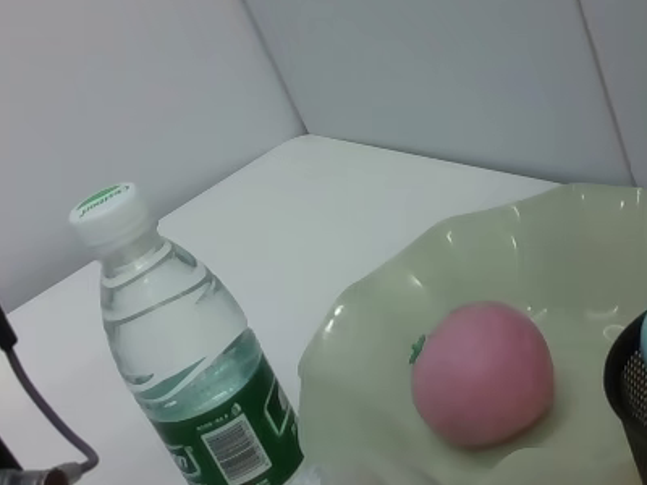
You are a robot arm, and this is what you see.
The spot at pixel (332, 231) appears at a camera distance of 72.6 centimeters.
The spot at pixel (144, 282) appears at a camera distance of 41.3 centimeters.
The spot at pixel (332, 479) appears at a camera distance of 48.2 centimeters.
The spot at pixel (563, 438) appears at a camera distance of 43.7 centimeters.
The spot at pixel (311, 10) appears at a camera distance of 79.4 centimeters.
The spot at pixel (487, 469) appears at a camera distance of 44.2 centimeters.
